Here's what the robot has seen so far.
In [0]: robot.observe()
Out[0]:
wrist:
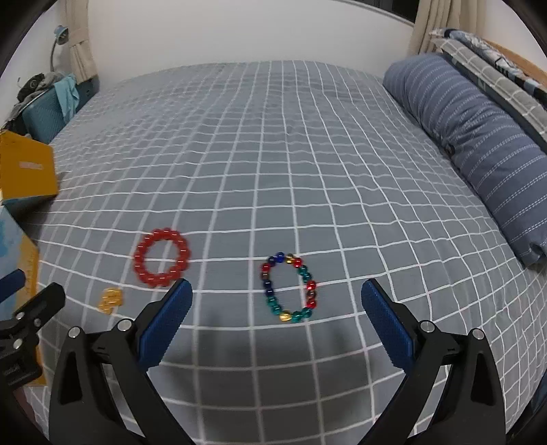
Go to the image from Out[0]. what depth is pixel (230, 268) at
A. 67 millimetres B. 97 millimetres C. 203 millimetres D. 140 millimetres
C
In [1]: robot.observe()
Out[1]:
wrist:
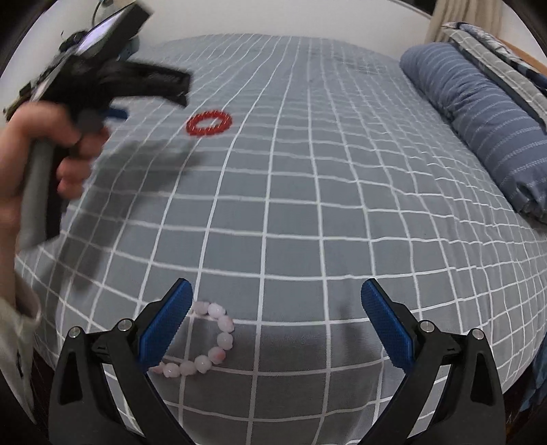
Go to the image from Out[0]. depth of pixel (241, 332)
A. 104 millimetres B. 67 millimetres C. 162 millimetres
C
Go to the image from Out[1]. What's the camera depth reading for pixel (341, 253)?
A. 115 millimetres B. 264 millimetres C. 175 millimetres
C
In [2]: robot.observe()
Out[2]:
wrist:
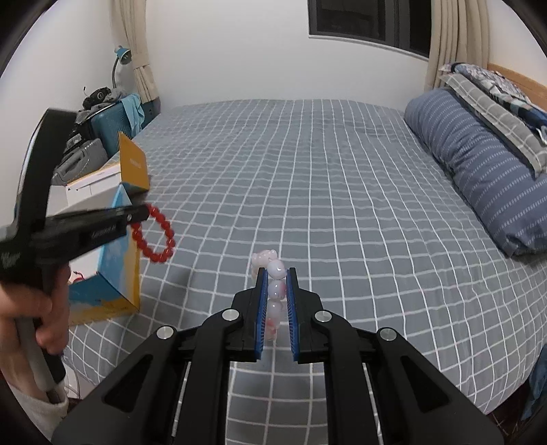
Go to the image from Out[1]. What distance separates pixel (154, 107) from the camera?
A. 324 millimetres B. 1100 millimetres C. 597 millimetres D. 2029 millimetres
A
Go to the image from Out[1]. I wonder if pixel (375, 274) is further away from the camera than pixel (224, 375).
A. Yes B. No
A
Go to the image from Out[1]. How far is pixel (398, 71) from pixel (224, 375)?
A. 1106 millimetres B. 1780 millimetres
A
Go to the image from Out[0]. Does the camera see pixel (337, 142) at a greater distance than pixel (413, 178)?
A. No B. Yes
B
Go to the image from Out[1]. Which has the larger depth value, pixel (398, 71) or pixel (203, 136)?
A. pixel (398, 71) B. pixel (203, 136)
A
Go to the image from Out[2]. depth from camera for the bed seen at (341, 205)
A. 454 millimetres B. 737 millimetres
A
